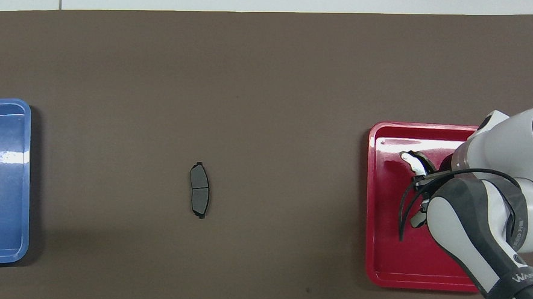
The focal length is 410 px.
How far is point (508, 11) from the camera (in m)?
0.901
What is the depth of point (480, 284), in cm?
47.5
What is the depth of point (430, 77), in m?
0.881
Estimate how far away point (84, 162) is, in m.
0.863
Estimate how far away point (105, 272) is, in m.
0.840
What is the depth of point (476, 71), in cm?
88.2
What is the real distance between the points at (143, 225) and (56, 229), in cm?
17.6
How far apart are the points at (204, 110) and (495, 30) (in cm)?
65.0
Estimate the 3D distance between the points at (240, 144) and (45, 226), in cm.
43.4
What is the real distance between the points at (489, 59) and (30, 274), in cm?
106.0
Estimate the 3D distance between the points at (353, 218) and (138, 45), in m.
0.584
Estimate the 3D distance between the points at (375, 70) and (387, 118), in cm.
10.6
